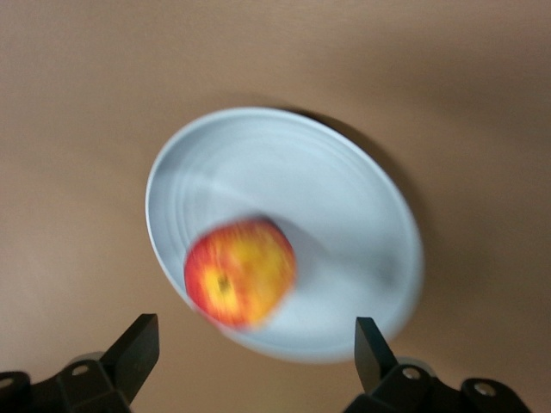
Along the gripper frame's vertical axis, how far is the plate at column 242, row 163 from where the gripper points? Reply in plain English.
The up/down move of the end effector in its own frame that lines it up with the plate at column 242, row 163 is 8.9 centimetres up.
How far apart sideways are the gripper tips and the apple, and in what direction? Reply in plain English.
Laterally, the apple lies away from the gripper tips by 1.3 centimetres to the left.
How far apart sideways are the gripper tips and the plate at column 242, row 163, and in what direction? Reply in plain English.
Laterally, the plate lies away from the gripper tips by 1.5 centimetres to the left.
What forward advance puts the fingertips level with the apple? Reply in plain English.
The along-axis distance from the fingertips to the apple works out to 3.8 centimetres.
